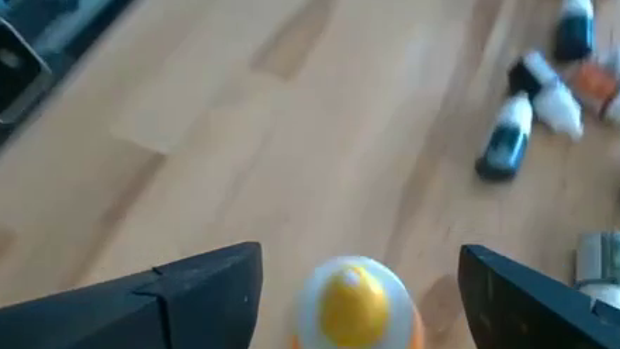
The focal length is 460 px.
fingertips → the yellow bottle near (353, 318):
1.5 cm
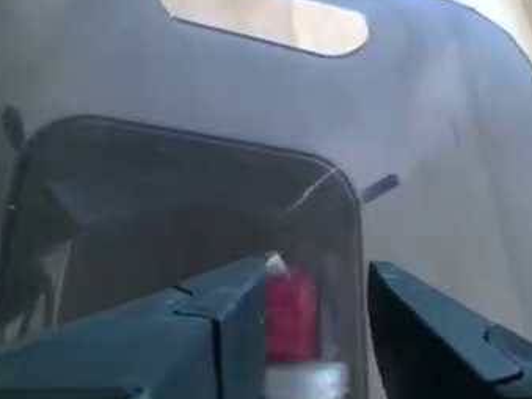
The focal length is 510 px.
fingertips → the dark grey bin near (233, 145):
8.7 cm
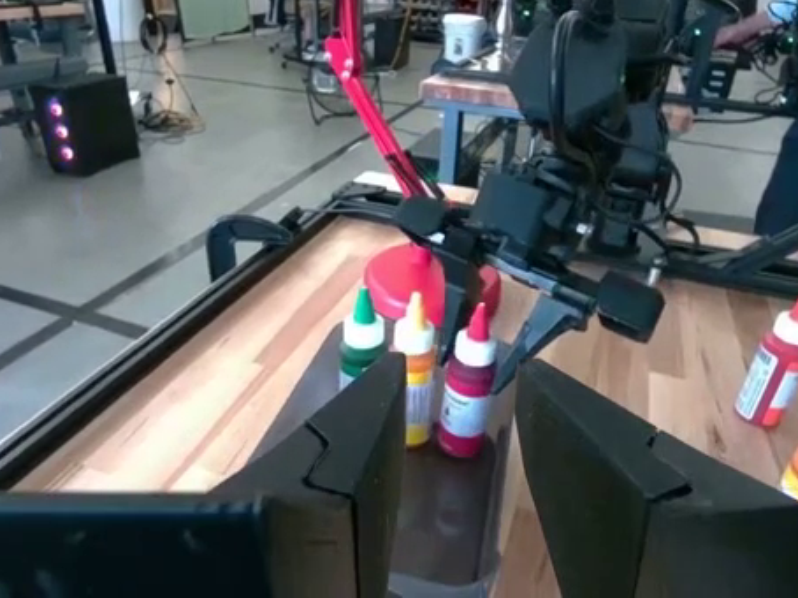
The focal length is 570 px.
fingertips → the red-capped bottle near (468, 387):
28.0 cm
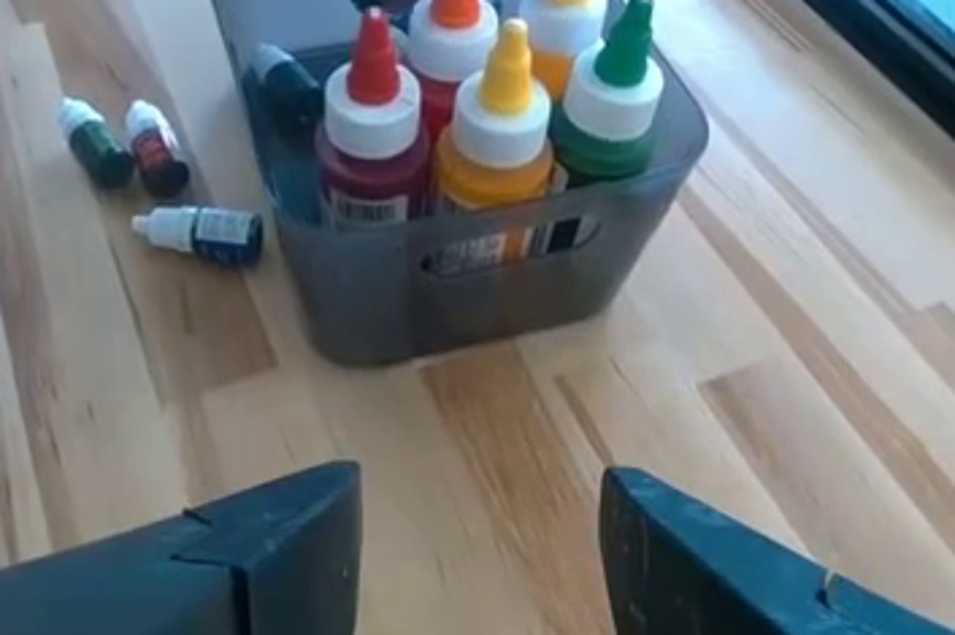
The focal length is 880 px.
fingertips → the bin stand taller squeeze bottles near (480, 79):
15.3 cm
